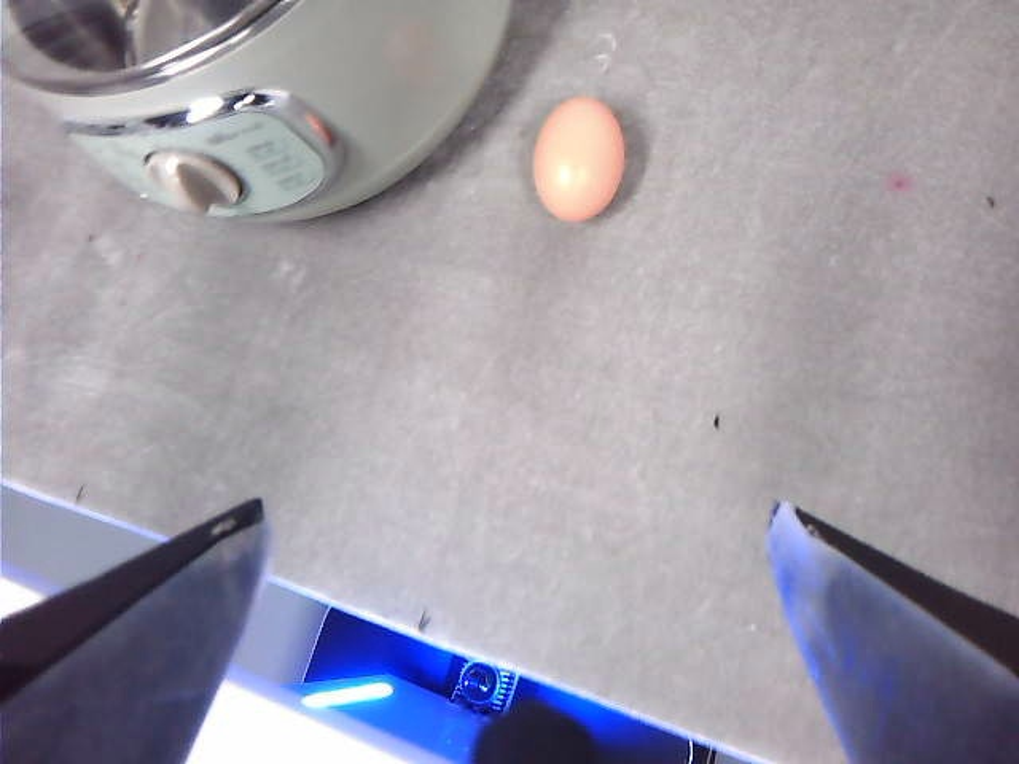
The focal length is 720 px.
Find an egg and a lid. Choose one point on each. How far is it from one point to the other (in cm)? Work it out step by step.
Egg: pixel (578, 147), depth ≈ 32.9 cm
Lid: pixel (66, 46), depth ≈ 33.8 cm
Difference in the image plane ≈ 24.6 cm
Depth difference = 33.8 − 32.9 = 0.9 cm
Total distance = √(difference in the image plane² + depth difference²) = √(24.6² + 0.9²) = 24.6 cm
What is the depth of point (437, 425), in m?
0.36
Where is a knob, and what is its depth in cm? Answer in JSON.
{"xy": [196, 182], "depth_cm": 31.3}
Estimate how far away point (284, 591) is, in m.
0.36
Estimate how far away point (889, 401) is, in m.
0.30
